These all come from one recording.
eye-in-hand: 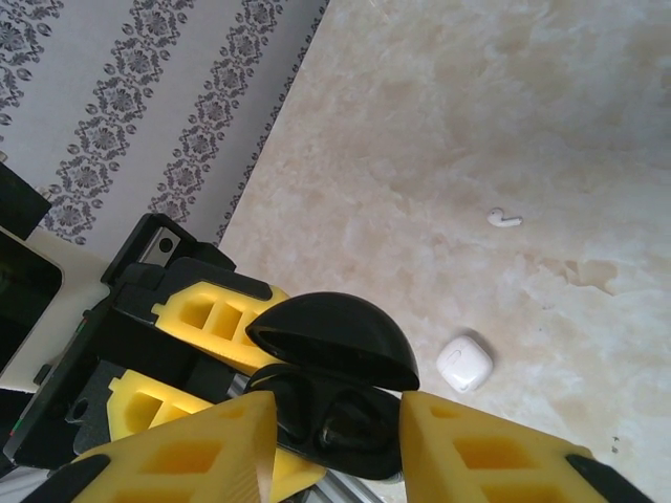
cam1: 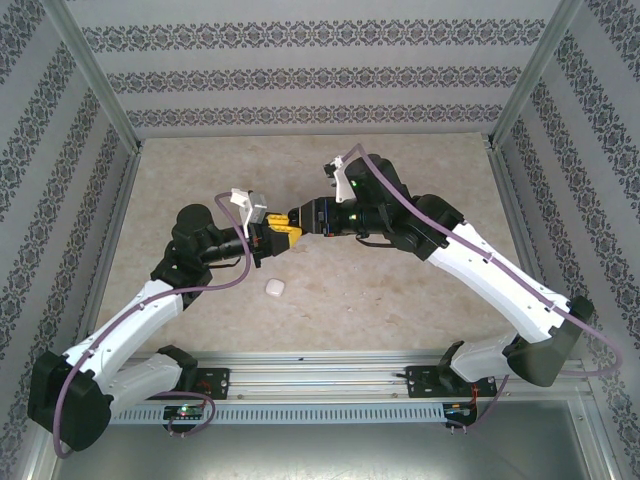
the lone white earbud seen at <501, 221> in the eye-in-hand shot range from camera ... 0.408m
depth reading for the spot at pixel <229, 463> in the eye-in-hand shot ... 0.062m
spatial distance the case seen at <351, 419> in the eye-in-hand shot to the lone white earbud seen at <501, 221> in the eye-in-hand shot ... 0.359m
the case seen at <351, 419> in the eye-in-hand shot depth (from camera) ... 0.096m
